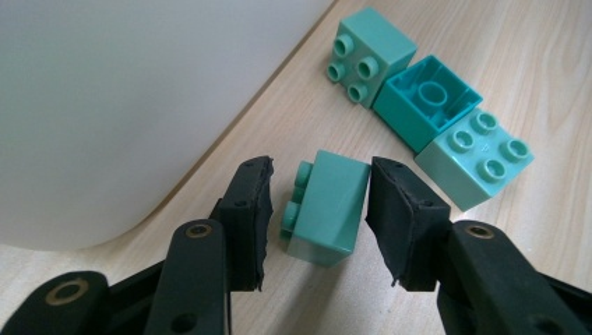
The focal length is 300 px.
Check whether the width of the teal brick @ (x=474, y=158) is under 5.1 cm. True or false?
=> True.
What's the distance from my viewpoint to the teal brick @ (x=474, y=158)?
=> About 4.8 in.
